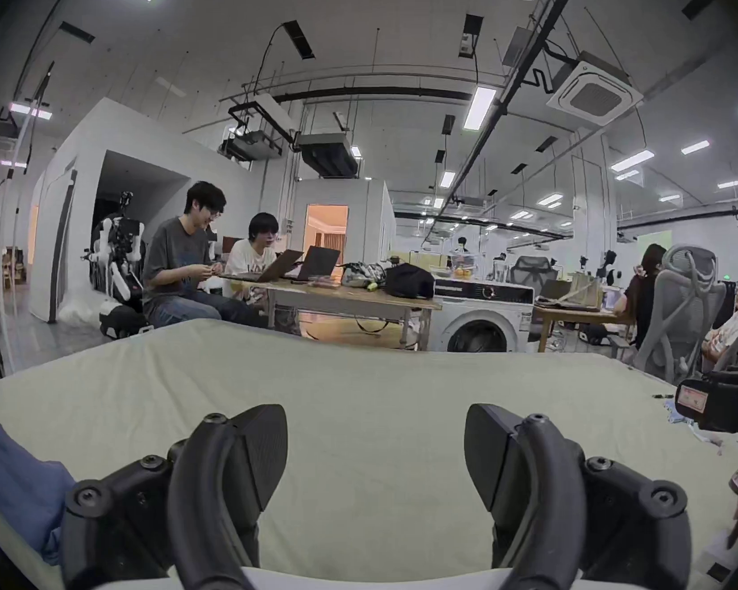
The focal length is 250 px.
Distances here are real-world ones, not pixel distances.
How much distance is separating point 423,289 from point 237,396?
1.01 metres

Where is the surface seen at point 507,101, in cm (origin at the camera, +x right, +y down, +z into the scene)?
(209.9, -293.5, 273.9)

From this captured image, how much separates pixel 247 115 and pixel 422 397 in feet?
19.43

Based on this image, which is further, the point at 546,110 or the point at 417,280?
the point at 546,110

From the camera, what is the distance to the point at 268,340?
0.89 m

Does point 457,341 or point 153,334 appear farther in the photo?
point 457,341

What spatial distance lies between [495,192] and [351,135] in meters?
5.15

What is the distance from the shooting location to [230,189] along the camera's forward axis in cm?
482.5

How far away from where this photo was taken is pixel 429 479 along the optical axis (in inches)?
11.91

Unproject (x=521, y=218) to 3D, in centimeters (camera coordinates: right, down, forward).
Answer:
(530.1, -267.3, 755.4)

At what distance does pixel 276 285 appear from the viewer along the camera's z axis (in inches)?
44.74

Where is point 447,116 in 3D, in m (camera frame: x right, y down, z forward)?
(2.047, -4.722, 5.429)

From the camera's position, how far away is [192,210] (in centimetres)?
117.1

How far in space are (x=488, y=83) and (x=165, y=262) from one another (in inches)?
196.04

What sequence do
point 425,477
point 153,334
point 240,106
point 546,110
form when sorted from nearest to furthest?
point 425,477 → point 153,334 → point 240,106 → point 546,110

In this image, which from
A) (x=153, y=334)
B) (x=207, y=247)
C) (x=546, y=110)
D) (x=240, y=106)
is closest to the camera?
(x=153, y=334)

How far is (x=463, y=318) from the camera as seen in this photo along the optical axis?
1272 millimetres

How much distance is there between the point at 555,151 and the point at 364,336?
8128 mm

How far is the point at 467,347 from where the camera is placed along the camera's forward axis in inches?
53.84

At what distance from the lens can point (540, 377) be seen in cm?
68.4

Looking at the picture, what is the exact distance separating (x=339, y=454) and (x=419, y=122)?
7.57m

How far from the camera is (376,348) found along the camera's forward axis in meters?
0.96

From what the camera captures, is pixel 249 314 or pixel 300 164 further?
pixel 300 164
